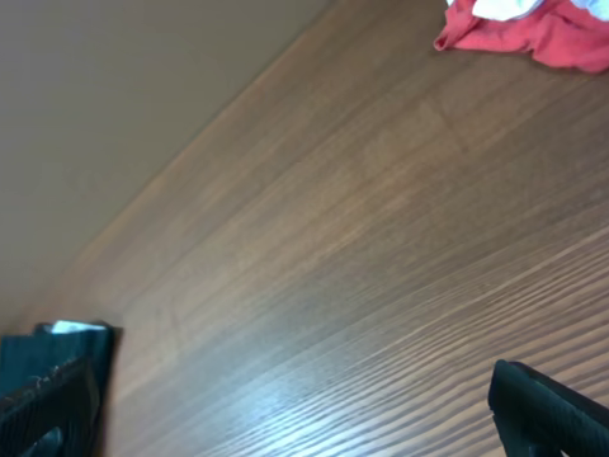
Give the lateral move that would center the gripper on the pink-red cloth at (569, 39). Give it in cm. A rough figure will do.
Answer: Right 23 cm.
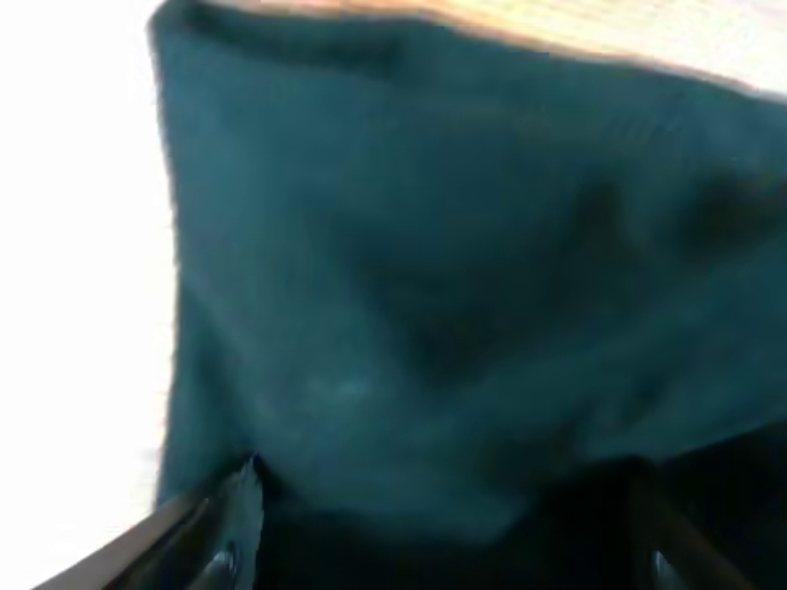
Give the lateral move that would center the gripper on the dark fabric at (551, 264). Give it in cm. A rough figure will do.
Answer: Right 2 cm.
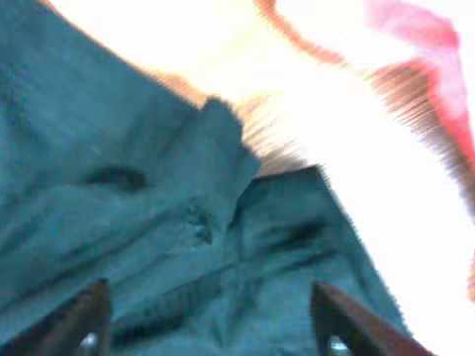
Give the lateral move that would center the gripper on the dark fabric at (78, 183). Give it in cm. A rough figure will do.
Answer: Left 8 cm.
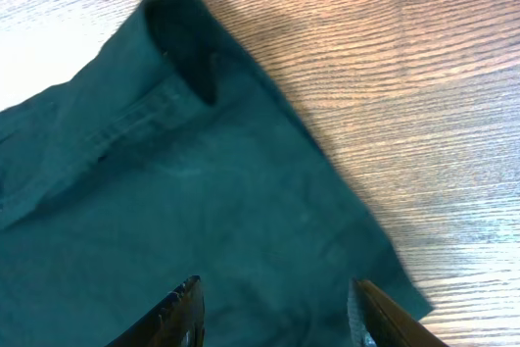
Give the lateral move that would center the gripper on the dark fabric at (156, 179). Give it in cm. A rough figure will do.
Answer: Left 9 cm.
